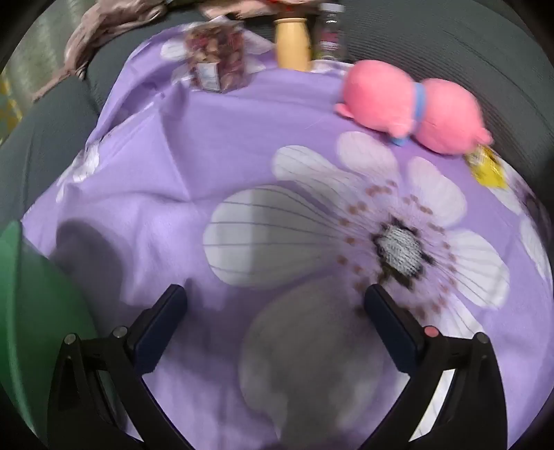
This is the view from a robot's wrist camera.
<question>camera to the spot at (375, 363) distance pls
Give it in mm.</question>
<answer>83</answer>
<question>Compute the depth of the spot at (301, 368) in camera coordinates. Give it in mm.</question>
<answer>84</answer>
<question>Tell me if the spot at (270, 167) is nearer to the camera than 300 millimeters. Reply YES or NO.</question>
<answer>YES</answer>
<question>How far is it from the spot at (408, 154) over to the spot at (270, 167)? Give it in mm.</question>
<answer>141</answer>
